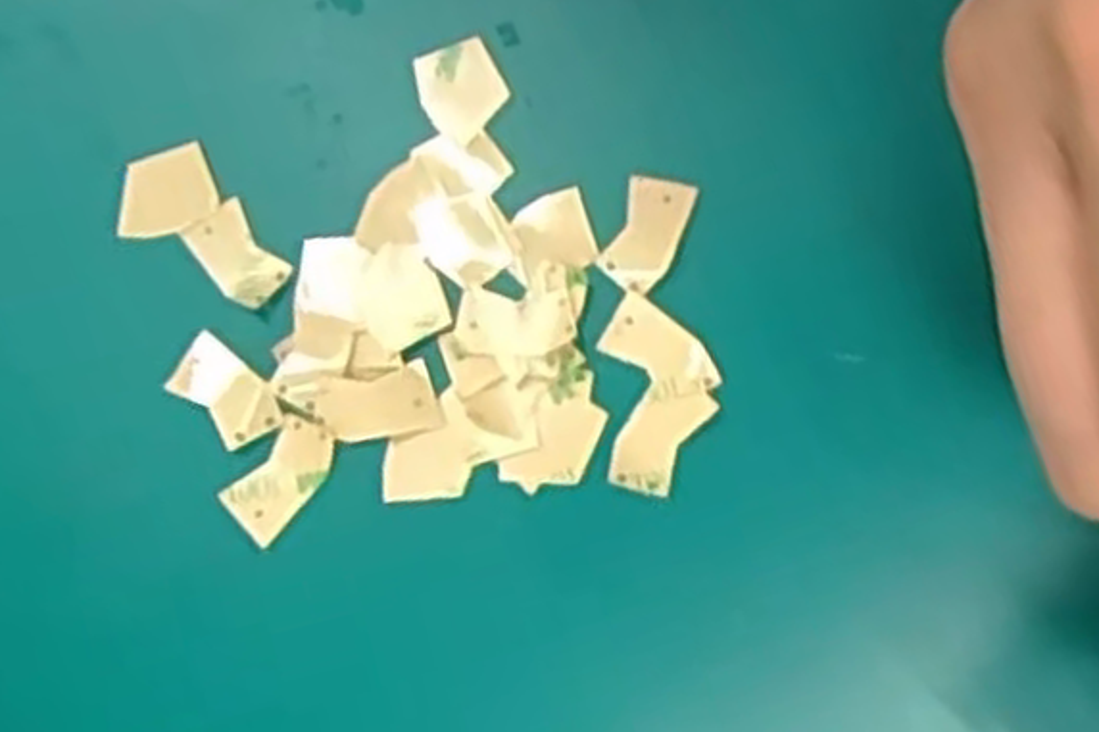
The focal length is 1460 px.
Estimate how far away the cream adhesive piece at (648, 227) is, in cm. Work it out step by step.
Opposite edges: (670, 180), (626, 290)
Real span ≈ 2.0 cm
Span in pixels = √((670 - 626)² + (290 - 180)²) = 118 px
Distance = focal length × real span / span in pixels = 1460 × 2.0 / 118 = 24.7 cm
